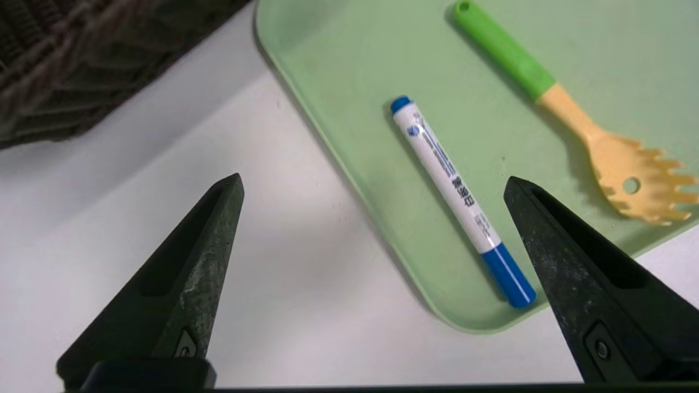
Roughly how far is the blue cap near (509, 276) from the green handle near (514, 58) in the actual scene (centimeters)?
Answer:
~12.9 centimeters
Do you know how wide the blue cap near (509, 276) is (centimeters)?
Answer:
~1.6 centimeters
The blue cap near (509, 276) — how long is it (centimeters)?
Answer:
~3.8 centimeters
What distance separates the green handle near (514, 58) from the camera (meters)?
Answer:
~0.207 meters
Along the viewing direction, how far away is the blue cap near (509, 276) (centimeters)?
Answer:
~20.5 centimeters
